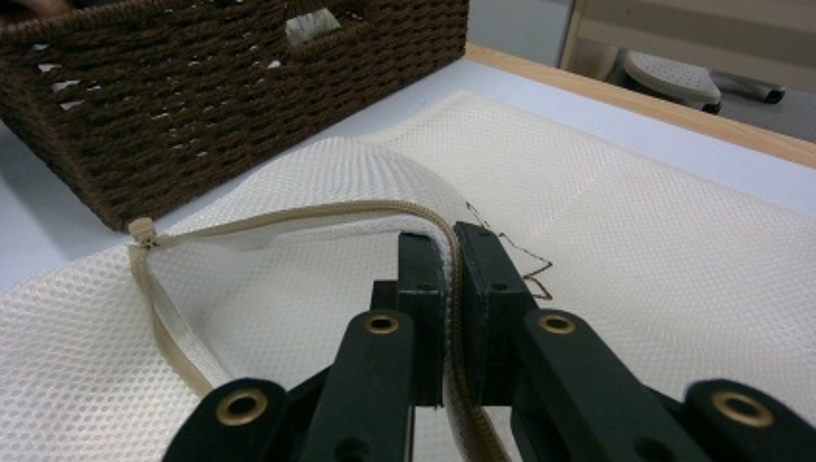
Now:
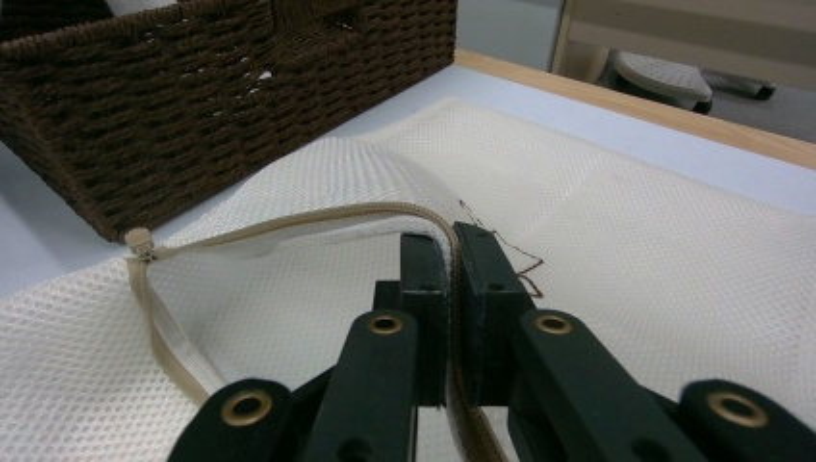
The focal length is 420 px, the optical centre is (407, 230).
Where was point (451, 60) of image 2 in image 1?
[462, 53]
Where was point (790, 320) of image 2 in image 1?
[804, 327]
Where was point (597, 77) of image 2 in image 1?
[606, 75]
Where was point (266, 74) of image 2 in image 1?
[275, 62]
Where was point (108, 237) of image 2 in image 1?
[113, 226]
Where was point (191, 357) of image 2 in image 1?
[195, 348]
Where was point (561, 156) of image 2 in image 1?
[571, 154]
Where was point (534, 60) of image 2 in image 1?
[543, 56]
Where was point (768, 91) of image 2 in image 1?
[778, 95]
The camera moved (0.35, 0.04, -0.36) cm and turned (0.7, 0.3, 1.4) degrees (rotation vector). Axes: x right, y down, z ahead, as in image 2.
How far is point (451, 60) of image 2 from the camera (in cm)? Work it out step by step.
In image 1: (462, 53)
Lens distortion: small
Without the rotation = (462, 53) rotated by (-0.7, -0.3, -1.4) degrees = (455, 58)
Disparity in x = 455 - 451 = 4 px, too small to triangulate
Depth by eye ≈ 44.7 cm
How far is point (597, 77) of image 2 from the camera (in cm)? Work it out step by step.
In image 1: (606, 75)
Lens distortion: small
Without the rotation = (606, 75) rotated by (-0.7, -0.3, -1.4) degrees = (599, 76)
Disparity in x = 599 - 597 = 2 px, too small to triangulate
Depth by eye ≈ 165.9 cm
